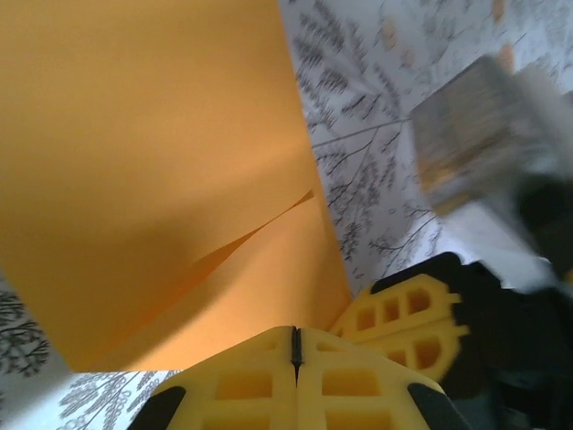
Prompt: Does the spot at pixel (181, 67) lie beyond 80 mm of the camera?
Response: Yep.

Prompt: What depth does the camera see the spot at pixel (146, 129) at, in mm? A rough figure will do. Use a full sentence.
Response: From the look of it, the spot at pixel (146, 129) is 99 mm from the camera.

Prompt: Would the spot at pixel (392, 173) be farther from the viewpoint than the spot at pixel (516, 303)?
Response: Yep.

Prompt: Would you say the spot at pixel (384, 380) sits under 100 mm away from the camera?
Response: Yep.

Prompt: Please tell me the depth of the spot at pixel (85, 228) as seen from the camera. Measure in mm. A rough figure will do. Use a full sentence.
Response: From the viewpoint of this photo, the spot at pixel (85, 228) is 92 mm away.

